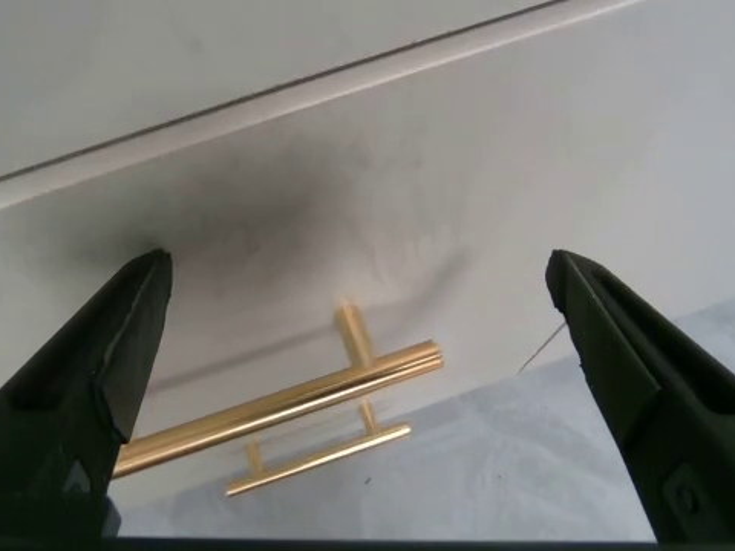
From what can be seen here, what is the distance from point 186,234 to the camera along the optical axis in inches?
5.63

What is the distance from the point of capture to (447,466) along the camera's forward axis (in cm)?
61.5

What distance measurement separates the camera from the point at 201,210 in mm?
137

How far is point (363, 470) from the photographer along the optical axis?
24.31 inches

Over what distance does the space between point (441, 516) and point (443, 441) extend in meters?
0.085

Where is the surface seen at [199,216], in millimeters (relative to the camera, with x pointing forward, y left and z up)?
(139, 48, 17)

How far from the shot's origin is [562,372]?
65.4cm

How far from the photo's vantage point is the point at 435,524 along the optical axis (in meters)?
0.590

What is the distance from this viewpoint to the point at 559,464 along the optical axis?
611mm

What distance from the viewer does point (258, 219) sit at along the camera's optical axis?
5.86 inches

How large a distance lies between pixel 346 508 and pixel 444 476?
0.124 metres

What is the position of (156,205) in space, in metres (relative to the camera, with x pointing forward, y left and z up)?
(0.129, 0.056, 0.018)

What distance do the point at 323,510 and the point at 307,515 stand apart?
0.070 feet

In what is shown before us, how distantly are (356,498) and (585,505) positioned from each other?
26.4 cm

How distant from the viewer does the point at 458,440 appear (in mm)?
626

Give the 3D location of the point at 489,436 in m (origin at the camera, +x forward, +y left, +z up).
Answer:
(0.625, -0.147, -0.198)
